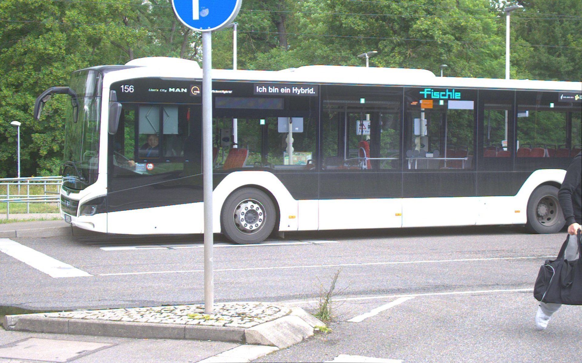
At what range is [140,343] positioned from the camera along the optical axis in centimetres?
825

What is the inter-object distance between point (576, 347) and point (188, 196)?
9.30 m

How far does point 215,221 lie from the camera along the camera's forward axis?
55.2 feet

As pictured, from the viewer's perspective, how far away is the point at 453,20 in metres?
46.8

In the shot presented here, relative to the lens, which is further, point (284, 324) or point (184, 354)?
point (284, 324)

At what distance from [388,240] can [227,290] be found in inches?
285

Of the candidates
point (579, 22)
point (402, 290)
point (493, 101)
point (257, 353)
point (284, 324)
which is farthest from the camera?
point (579, 22)

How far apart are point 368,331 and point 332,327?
0.40 m

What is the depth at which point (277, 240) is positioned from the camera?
58.9ft

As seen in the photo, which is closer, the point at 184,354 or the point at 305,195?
the point at 184,354

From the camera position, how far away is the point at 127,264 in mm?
14036

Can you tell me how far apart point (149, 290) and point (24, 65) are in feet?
172

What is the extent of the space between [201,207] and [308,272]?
3.83m

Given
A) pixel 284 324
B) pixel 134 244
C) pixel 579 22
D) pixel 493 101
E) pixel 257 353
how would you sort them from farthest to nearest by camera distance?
pixel 579 22
pixel 493 101
pixel 134 244
pixel 284 324
pixel 257 353

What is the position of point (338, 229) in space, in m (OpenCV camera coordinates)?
(0.84, 0.87, 17.68)

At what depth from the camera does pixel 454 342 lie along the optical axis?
8.43m

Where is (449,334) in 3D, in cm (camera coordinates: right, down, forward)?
(134, 130, 869)

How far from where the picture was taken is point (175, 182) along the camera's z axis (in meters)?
16.5

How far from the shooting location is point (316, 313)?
32.1 ft

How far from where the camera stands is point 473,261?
584 inches

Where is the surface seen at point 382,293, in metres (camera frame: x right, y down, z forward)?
(1.02, 1.26, 11.38)

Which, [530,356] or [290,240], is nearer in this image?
[530,356]

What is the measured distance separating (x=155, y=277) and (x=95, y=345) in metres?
4.49
